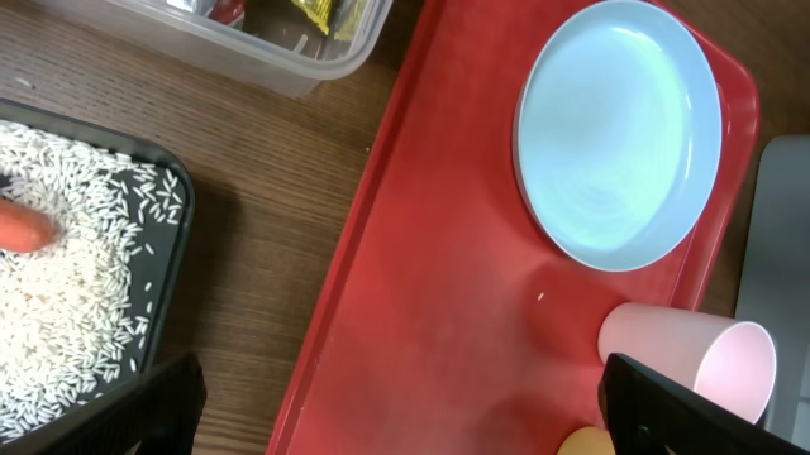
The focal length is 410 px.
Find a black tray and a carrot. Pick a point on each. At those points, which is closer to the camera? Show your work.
Black tray: at (156, 269), depth ≈ 21.1 cm
Carrot: at (27, 228), depth ≈ 17.8 cm
Depths: 17.8 < 21.1
Closer to the camera: carrot
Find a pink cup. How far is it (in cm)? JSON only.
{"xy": [713, 351], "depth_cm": 23.9}
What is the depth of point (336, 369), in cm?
24.9
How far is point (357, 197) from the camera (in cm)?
24.1
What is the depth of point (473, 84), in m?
0.262
